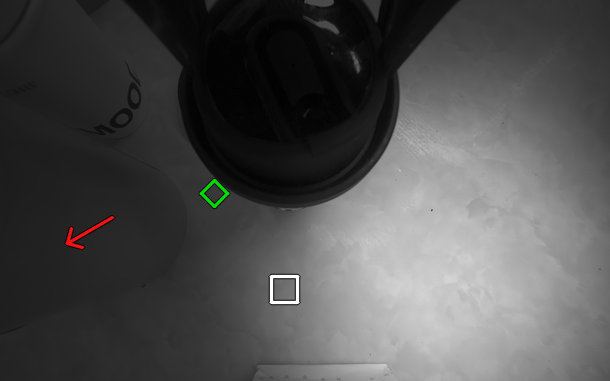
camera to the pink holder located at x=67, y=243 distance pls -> Approximately 9.8 cm.
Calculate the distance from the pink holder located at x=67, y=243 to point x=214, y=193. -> Best guess: 11.8 cm.
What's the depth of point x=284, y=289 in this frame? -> Its depth is about 20.2 cm.
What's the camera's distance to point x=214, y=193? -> It's 21.3 cm away.
